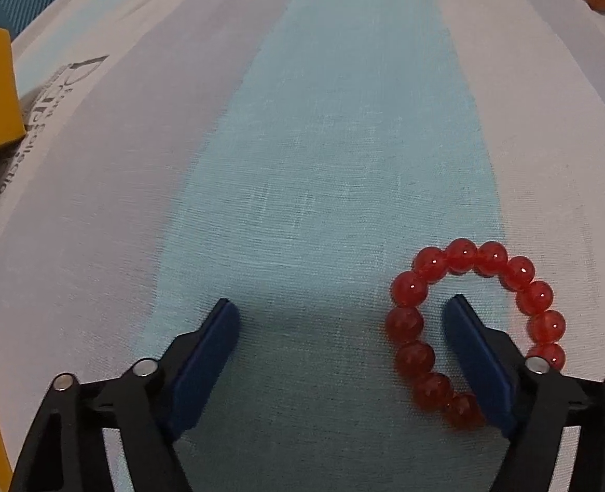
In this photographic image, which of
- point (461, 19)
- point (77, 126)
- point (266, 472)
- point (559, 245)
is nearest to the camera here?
point (266, 472)

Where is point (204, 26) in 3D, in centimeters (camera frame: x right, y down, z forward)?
(-9.5, -19.2, 22.7)

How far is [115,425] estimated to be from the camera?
6.1 centimetres

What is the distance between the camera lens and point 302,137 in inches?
5.87

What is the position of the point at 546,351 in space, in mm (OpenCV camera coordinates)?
(88, 42, 88)

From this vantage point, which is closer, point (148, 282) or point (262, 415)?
point (262, 415)

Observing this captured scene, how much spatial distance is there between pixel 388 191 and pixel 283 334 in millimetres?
73

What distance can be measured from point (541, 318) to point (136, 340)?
0.158m

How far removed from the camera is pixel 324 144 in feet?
0.478

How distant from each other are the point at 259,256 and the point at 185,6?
1.054ft

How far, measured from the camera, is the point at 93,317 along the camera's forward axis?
4.58 inches

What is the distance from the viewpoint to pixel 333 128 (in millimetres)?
150

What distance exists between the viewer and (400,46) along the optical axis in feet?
0.602

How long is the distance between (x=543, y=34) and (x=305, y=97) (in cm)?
27.6

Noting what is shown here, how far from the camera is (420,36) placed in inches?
7.48

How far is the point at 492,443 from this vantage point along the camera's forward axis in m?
0.081

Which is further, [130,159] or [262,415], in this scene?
[130,159]

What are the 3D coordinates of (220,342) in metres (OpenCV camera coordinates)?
(-0.027, 0.031, 0.097)

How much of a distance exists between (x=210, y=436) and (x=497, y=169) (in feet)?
0.554

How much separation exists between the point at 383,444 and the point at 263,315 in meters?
0.062

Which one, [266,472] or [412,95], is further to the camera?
[412,95]

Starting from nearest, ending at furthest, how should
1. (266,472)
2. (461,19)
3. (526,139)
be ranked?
(266,472) < (526,139) < (461,19)

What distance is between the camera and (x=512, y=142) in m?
0.138
